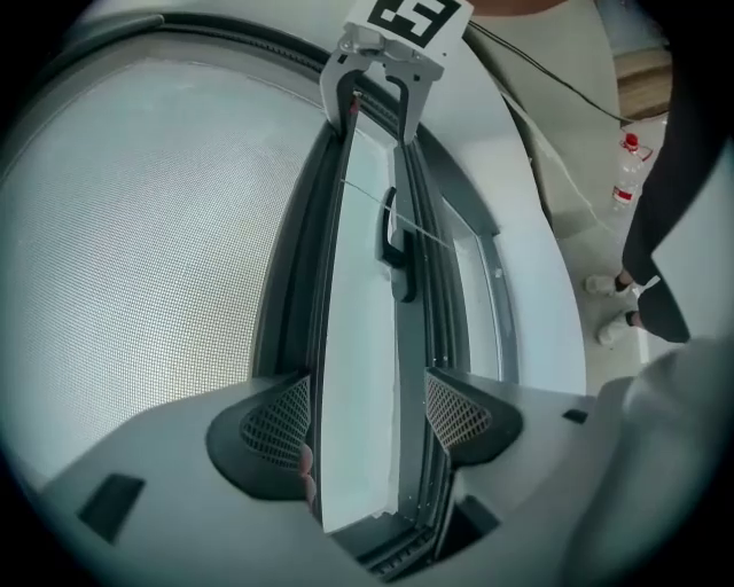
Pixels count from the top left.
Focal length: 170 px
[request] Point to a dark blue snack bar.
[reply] I don't see any dark blue snack bar in this image.
[request] Find the real distance, not the image one, between pixel (318,292) and pixel (235,320). Reply in plain English.
[reply] distance from pixel (318,292) to pixel (235,320) is roughly 9.0 cm
[request] I want the one farther from the camera, the bar at (301,287) or pixel (412,443). Reply in plain English.
[reply] Between the bar at (301,287) and pixel (412,443), the greater distance from the camera belongs to pixel (412,443).
